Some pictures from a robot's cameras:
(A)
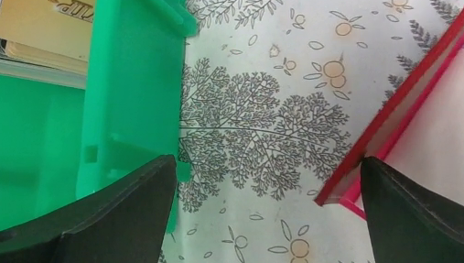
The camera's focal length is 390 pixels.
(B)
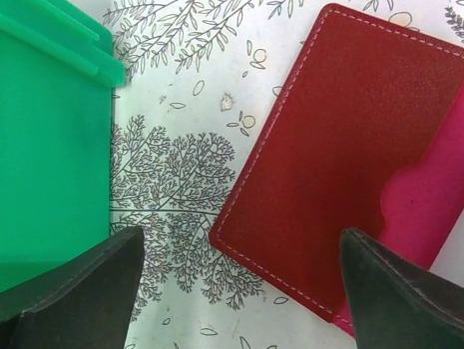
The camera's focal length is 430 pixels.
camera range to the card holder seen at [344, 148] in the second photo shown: 15.6 centimeters
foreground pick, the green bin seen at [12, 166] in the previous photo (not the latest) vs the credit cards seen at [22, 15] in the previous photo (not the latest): the credit cards
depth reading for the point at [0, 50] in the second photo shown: 14.3 centimeters
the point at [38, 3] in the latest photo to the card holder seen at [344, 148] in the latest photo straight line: 12.1 centimeters
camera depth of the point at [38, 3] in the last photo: 15.5 centimeters
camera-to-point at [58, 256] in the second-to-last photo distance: 7.4 centimeters
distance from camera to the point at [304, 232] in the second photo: 15.8 centimeters
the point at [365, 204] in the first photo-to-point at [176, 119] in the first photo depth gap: 9.4 centimeters
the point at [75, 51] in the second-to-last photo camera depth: 20.6 centimeters
